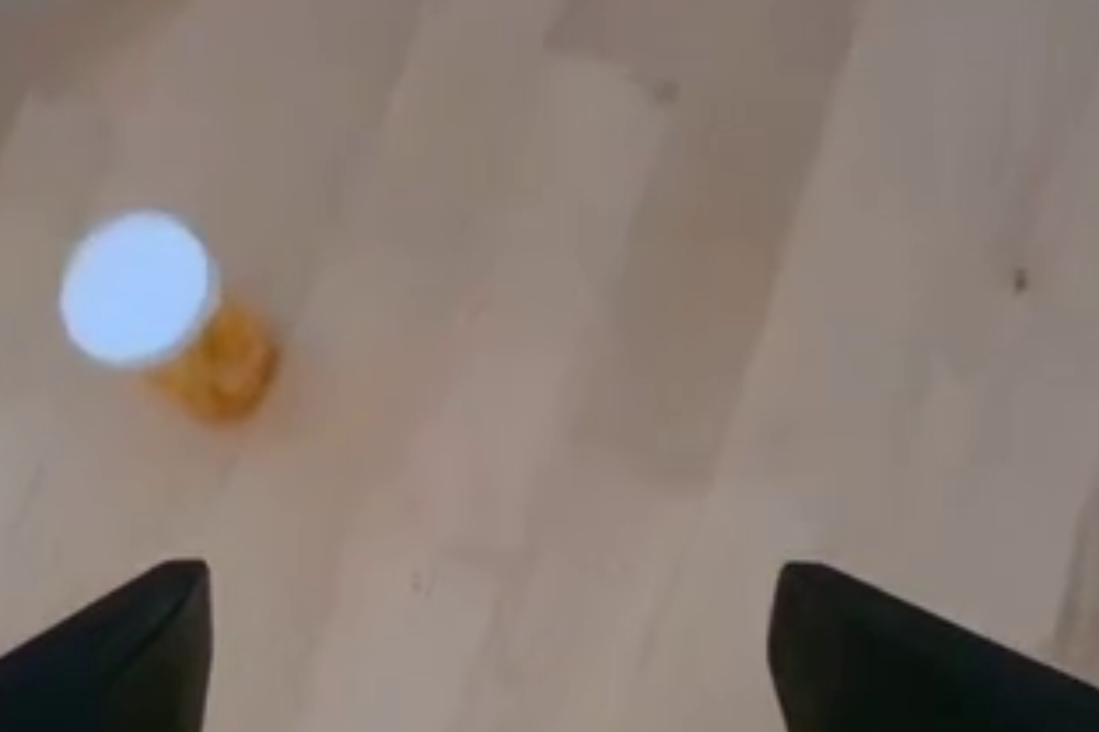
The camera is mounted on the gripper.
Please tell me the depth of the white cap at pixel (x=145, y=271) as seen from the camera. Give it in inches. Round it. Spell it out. Thirteen inches.
